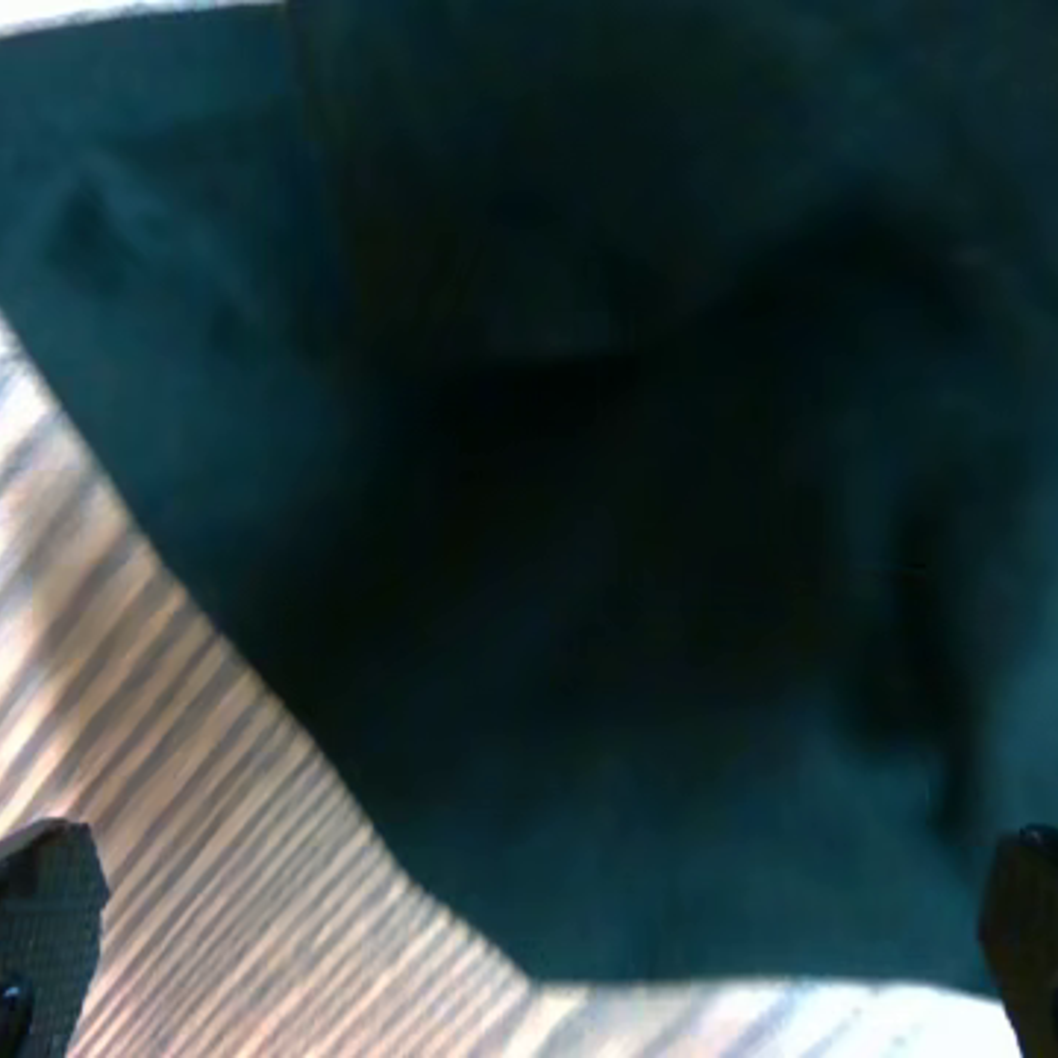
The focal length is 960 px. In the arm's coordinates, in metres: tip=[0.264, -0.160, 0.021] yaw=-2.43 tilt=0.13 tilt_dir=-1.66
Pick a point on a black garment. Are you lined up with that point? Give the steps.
Black garment: at (774, 401)
Where the gripper would land: (518, 716)
Error right in the image ≈ 0.031 m
Error up in the image ≈ 0.041 m
Image right, in the arm's axes = (cos(yaw), sin(yaw)) = (cos(-2.43), sin(-2.43)) = (-0.757, -0.653)
Image up, in the arm's axes = (-sin(yaw), cos(yaw)) = (0.653, -0.757)
Move = error right × image right + error up × image up = 0.031 × (-0.757, -0.653) + 0.041 × (0.653, -0.757) = (0.003, -0.051) m
New position = tip + move = (0.264, -0.160) + (0.003, -0.051) = (0.267, -0.211) m
Length of the move = √(0.003² + (-0.051)²) = 0.051 m
Lined up (within 0.02 m)? 0.051 ≥ 0.02, so no
